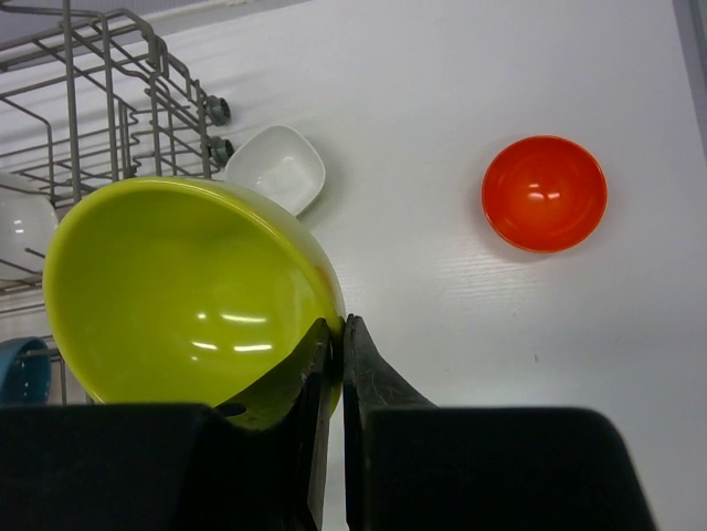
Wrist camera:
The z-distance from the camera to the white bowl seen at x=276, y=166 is 0.50 m.
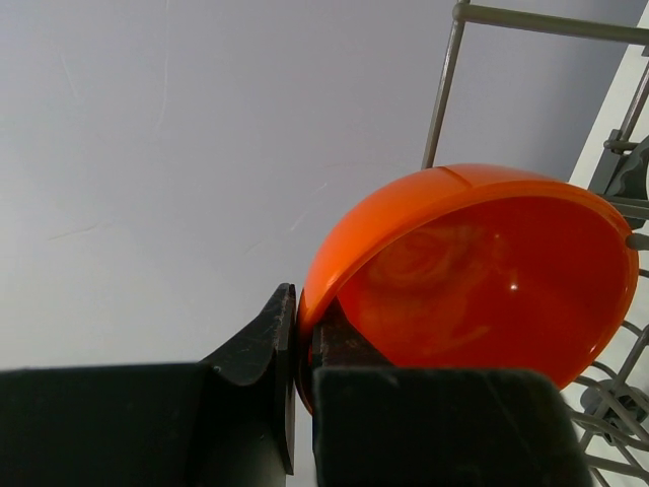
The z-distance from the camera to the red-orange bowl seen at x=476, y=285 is 0.17 m.
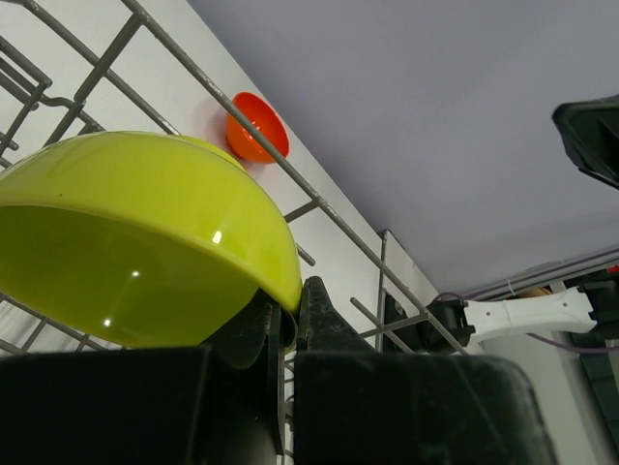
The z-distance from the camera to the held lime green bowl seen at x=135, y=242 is 0.17 m.
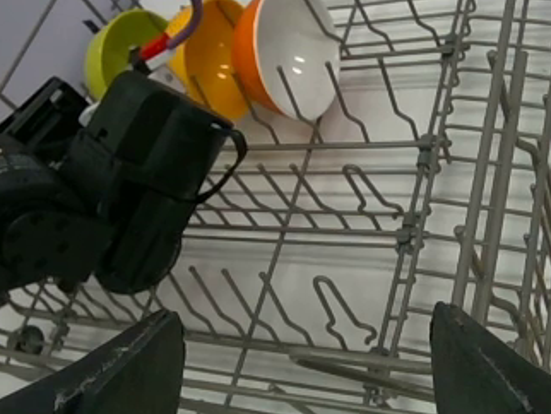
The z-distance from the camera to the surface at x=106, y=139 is 0.37 m.
